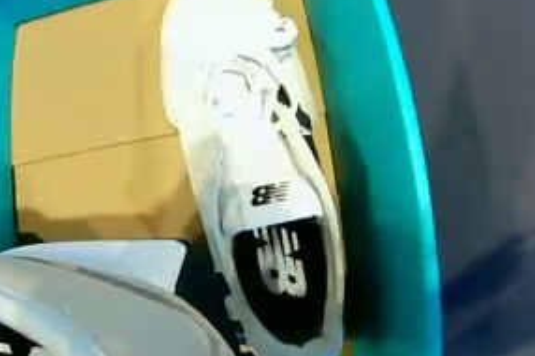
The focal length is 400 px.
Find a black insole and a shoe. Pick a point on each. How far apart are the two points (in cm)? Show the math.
Black insole: at (279, 261), depth ≈ 27.0 cm
Shoe: at (229, 55), depth ≈ 22.8 cm
Difference across the image ≈ 13.3 cm
Depth difference = 27.0 − 22.8 = 4.2 cm
Total distance = √(difference across the image² + depth difference²) = √(13.3² + 4.2²) = 13.9 cm
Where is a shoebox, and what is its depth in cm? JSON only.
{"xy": [38, 133], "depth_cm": 30.8}
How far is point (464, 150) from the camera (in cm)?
32.7
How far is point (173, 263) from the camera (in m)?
0.122
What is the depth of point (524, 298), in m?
0.328
